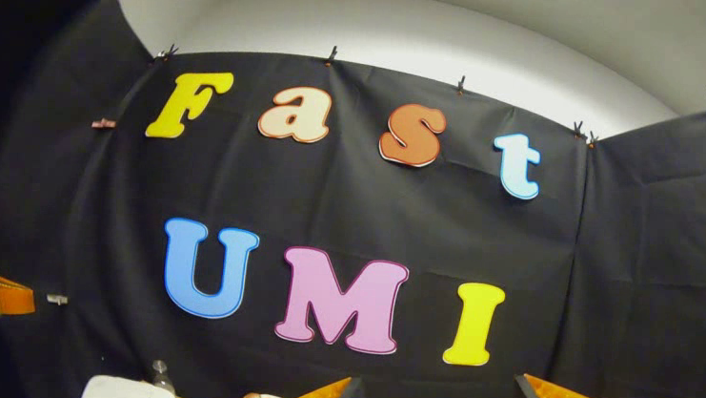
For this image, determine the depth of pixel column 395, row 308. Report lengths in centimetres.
80.3

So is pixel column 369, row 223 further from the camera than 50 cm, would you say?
Yes

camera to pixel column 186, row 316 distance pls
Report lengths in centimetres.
78.6

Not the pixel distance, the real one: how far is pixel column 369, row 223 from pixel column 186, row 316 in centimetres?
67.4

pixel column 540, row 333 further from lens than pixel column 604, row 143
No

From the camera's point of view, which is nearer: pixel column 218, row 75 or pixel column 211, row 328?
pixel column 211, row 328

